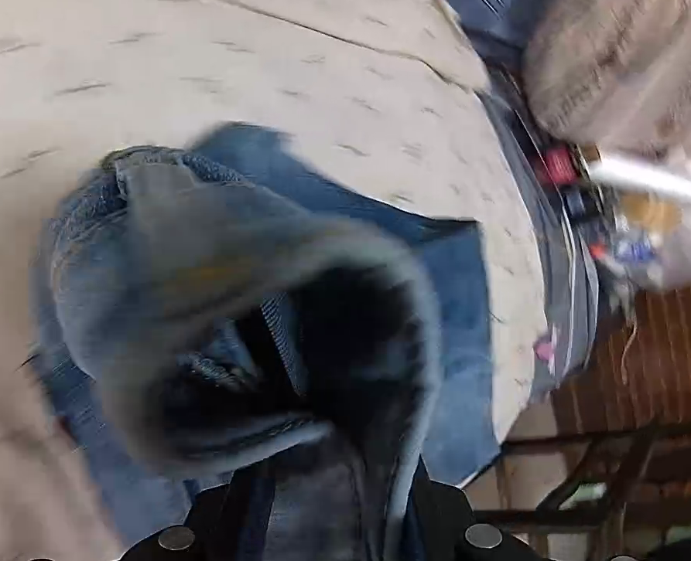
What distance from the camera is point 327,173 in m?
0.308

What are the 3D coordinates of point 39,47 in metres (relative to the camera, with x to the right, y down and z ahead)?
(-0.153, -0.123, 0.189)

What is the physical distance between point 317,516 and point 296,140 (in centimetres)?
24.4

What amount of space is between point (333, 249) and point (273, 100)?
232 millimetres

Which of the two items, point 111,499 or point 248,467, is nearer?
point 248,467

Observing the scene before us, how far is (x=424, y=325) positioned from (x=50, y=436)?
15.9 centimetres

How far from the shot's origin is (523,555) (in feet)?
0.222

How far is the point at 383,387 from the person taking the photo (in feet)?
0.335

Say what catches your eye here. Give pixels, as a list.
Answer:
- light blue jeans (202, 262)
- striped bag (627, 45)

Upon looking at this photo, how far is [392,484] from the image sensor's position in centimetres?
9.3

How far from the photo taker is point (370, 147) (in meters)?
0.347

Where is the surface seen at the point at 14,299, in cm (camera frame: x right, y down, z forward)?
(-13.6, 0.5, 16.4)

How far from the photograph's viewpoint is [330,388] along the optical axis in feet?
0.354

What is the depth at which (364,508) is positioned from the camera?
0.318 ft

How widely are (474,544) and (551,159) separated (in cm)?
70.3

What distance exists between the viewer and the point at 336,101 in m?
0.333

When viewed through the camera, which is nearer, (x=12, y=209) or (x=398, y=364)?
(x=398, y=364)

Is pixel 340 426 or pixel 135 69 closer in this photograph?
pixel 340 426
